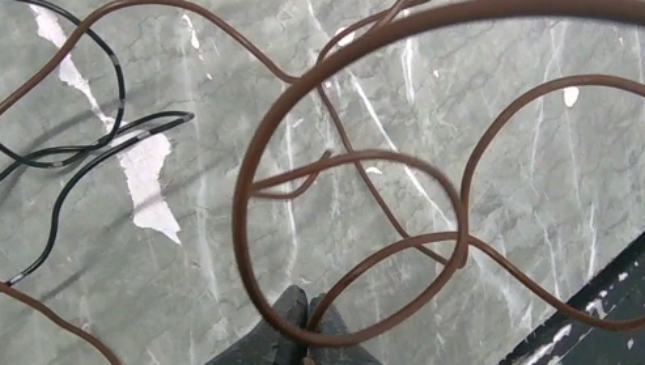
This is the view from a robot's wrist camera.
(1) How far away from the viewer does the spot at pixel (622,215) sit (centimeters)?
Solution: 24.7 centimeters
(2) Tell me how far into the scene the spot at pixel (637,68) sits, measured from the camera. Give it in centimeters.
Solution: 26.1 centimeters
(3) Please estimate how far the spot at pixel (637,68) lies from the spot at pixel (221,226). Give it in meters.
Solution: 0.207 meters
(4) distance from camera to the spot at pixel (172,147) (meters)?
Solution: 0.169 meters
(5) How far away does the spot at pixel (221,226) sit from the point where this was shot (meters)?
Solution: 0.172 meters
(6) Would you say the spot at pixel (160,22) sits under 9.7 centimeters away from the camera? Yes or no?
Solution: no
